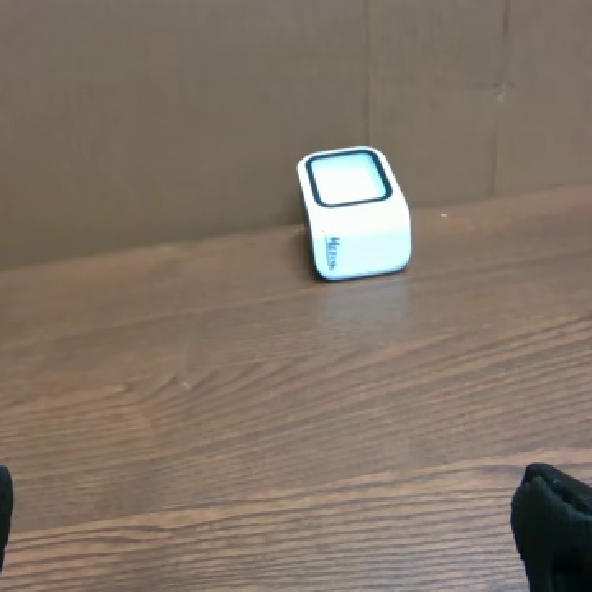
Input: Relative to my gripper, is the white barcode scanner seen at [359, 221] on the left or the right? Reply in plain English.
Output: Right, judging by the image.
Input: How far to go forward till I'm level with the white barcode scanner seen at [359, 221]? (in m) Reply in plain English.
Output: Around 0.381m forward.
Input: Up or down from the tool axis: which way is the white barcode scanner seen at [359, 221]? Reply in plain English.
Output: Move the gripper down.
